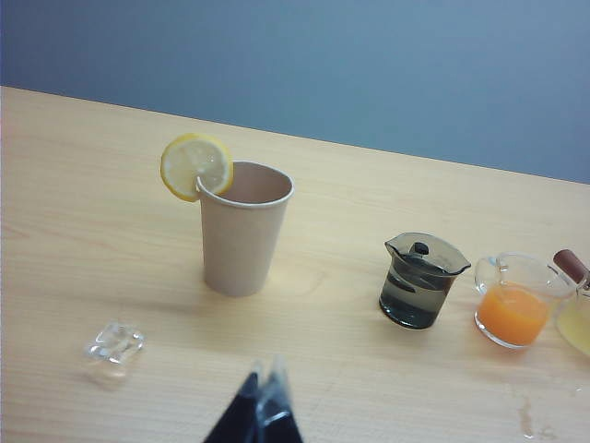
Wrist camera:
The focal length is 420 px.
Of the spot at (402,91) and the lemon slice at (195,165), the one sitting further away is the spot at (402,91).
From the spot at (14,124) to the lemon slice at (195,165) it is 0.396 meters.
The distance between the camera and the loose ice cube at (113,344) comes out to 0.280 meters.
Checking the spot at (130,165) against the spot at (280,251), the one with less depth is the spot at (280,251).
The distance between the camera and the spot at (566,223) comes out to 0.583 meters.
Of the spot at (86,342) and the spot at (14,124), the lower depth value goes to the spot at (86,342).
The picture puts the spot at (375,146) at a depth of 0.722 meters.
